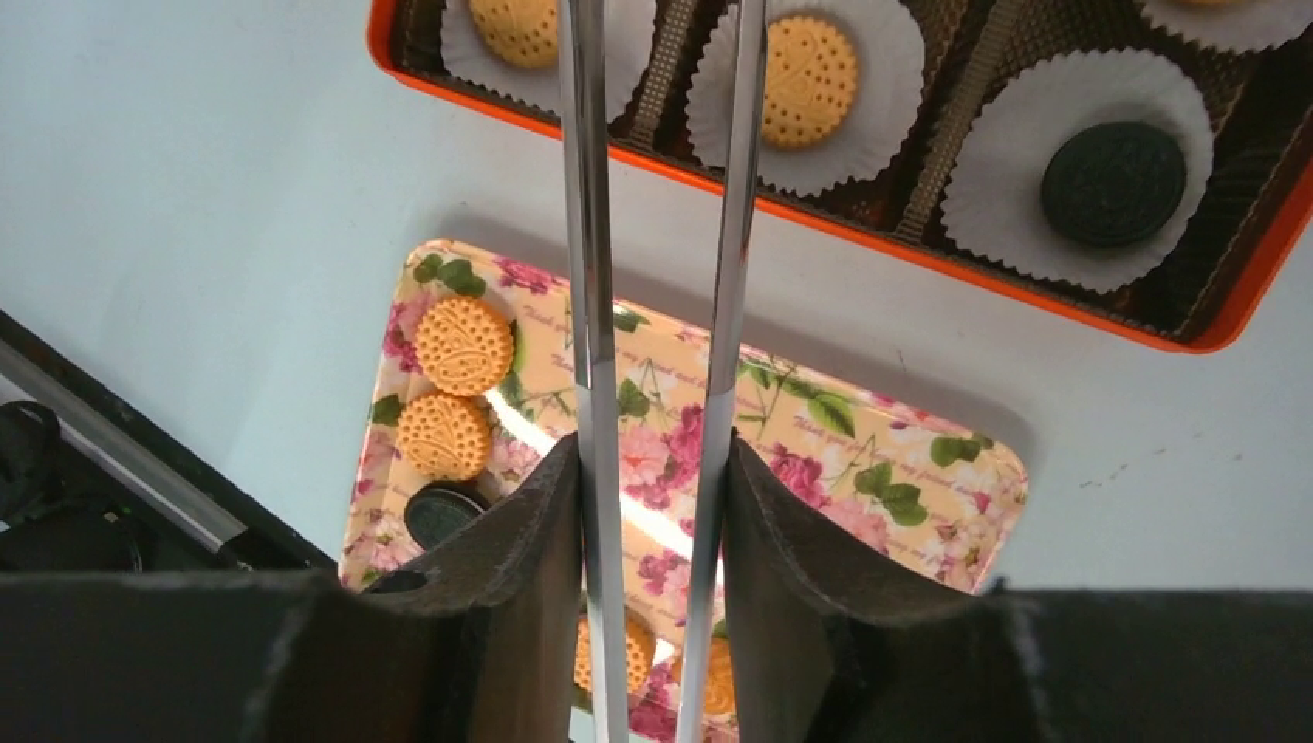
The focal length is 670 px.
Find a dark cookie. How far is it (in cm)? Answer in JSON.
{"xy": [1114, 177], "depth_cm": 24.5}
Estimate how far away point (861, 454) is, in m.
0.30
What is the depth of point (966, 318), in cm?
28.4
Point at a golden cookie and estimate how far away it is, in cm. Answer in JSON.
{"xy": [462, 336], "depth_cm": 31.4}
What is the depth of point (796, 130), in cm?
26.6
